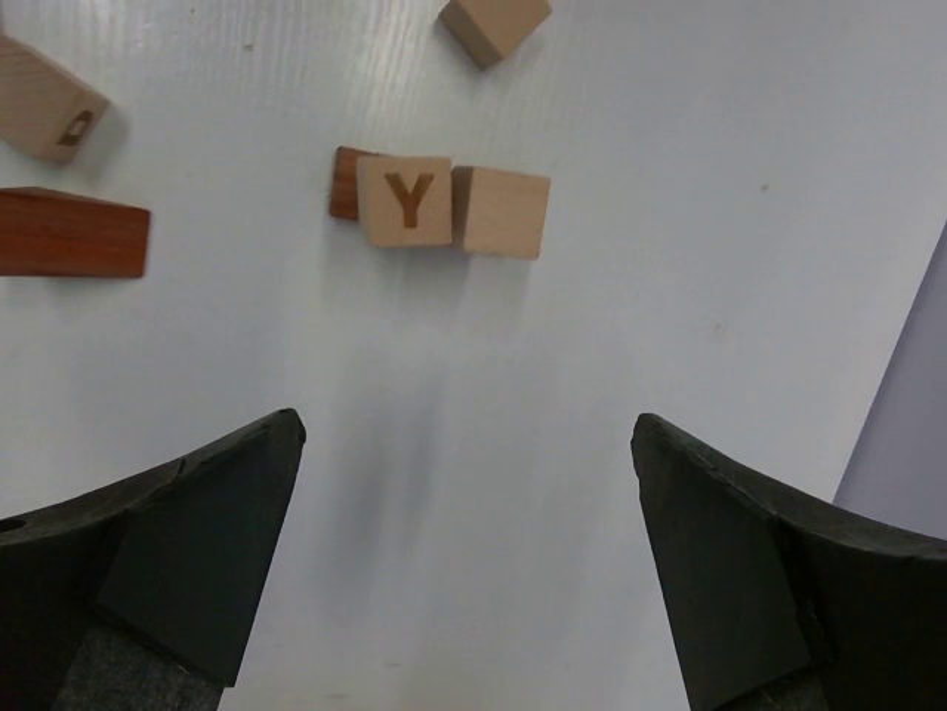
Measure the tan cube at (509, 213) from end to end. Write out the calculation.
Actual span ≈ 3.4 cm
Endpoints: (453, 207), (544, 218)
Span in pixels = √((544 - 453)² + (218 - 207)²) = 92 px
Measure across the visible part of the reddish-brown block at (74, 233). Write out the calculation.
Actual span ≈ 3.0 cm
Endpoints: (73, 276), (75, 196)
Span in pixels = √((75 - 73)² + (276 - 196)²) = 80 px
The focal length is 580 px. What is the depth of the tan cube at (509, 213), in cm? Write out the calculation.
Depth = focal length × actual span / span in pixels = 580 × 3.4 / 92 = 21.4 cm
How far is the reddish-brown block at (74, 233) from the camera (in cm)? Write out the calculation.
Depth = focal length × actual span / span in pixels = 580 × 3.0 / 80 = 21.8 cm
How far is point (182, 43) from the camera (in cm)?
22.8
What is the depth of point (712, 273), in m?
0.329
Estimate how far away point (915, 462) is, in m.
0.368
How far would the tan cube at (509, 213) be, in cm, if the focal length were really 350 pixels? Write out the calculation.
Depth = focal length × actual span / span in pixels = 350 × 3.4 / 92 = 12.9 cm
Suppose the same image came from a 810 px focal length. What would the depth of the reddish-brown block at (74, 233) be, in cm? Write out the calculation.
Depth = focal length × actual span / span in pixels = 810 × 3.0 / 80 = 30.4 cm
